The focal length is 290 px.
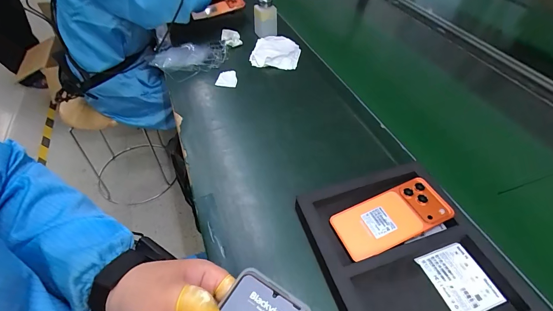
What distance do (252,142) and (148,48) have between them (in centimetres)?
60.5

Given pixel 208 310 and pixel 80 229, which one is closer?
pixel 208 310

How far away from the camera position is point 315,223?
42.9 centimetres

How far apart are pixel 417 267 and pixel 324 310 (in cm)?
14.4

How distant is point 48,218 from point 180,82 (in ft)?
1.48

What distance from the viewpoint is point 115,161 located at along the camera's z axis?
1.44 metres

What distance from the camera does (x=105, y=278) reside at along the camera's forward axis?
27.7 centimetres

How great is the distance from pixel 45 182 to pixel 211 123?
319 millimetres

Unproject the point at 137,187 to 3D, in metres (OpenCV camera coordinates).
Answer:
(-0.659, 0.153, 1.389)

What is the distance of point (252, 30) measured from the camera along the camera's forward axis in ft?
2.81

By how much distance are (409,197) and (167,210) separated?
1114 millimetres

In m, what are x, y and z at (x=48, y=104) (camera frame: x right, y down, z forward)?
(-1.332, -0.299, 1.708)

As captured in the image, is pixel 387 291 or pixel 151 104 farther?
pixel 151 104

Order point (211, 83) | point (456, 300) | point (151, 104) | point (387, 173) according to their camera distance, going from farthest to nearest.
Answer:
point (151, 104) → point (211, 83) → point (387, 173) → point (456, 300)

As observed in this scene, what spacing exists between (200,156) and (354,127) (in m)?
0.30

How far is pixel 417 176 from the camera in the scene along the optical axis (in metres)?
0.46

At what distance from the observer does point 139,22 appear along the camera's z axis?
0.76 metres

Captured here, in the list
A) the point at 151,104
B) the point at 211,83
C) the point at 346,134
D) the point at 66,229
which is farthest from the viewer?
the point at 151,104

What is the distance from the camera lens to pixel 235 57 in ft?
2.50

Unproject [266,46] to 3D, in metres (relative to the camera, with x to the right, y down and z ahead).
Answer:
(-0.026, -0.278, 0.749)

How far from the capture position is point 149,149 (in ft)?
4.66

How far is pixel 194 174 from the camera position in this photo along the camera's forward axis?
0.51 meters

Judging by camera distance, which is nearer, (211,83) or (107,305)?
(107,305)
